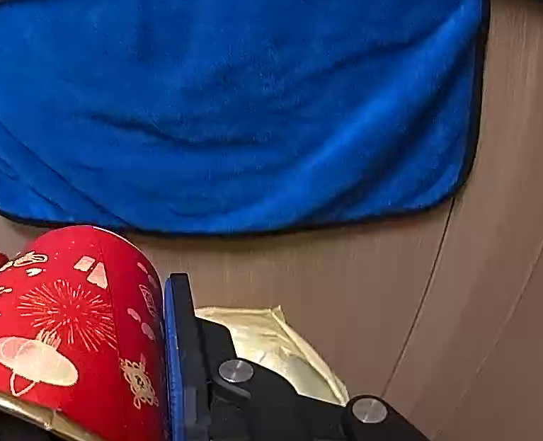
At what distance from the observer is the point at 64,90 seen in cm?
23.8

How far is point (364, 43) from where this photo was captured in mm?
232

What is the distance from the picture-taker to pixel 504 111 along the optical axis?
0.263m

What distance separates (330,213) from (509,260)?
6.02 inches

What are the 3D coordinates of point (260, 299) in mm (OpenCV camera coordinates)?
(-8, 64, 350)

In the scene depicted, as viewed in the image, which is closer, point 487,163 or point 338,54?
point 338,54

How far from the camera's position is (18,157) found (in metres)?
0.263

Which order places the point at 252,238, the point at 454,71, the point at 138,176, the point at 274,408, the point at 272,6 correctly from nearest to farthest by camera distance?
the point at 274,408 → the point at 272,6 → the point at 454,71 → the point at 138,176 → the point at 252,238

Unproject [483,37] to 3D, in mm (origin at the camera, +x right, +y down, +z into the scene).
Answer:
(140, -104, 231)

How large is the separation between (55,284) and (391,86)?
0.220 meters

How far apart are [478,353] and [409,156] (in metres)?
0.192

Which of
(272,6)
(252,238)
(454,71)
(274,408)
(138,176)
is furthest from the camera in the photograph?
(252,238)

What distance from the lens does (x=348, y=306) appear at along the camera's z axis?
0.357m

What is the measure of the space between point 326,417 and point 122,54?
22.3cm

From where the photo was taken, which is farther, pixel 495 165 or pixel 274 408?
pixel 495 165

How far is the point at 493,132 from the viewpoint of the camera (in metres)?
0.271

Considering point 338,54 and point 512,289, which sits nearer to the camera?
point 338,54

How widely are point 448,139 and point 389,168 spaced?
0.045 metres

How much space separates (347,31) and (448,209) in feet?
0.499

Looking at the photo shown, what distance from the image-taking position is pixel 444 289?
1.153 ft

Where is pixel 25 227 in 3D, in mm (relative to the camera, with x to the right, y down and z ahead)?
(-195, 9, 309)

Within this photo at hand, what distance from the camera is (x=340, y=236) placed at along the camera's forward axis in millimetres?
317

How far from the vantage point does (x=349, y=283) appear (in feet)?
1.124
